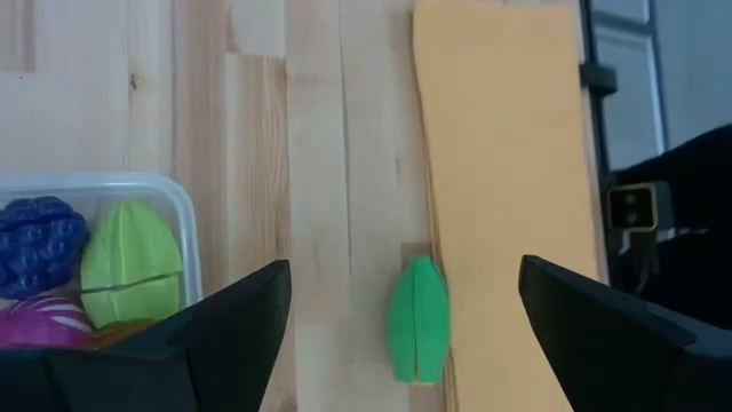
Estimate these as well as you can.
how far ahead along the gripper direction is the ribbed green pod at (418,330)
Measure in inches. 4.5 inches
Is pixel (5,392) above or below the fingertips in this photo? below
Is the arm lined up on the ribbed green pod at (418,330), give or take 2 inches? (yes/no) no
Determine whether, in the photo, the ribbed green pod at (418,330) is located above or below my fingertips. below
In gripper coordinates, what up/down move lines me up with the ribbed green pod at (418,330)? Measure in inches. 4.3 inches down
